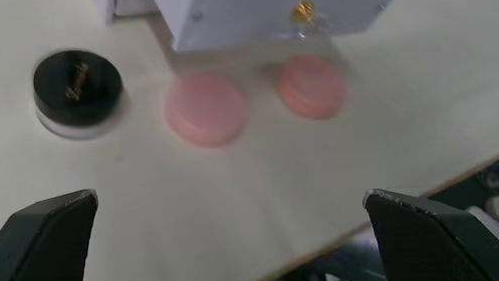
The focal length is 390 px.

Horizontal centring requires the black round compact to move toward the right.
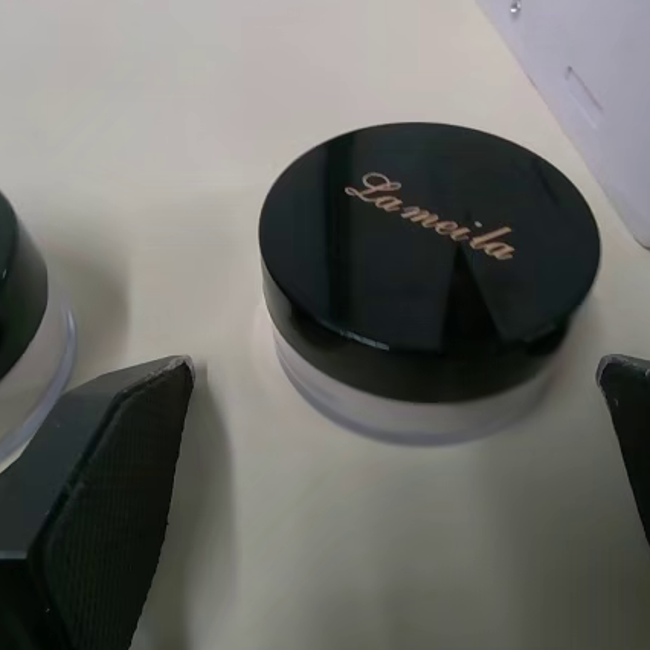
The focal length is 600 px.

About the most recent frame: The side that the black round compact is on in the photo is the right.
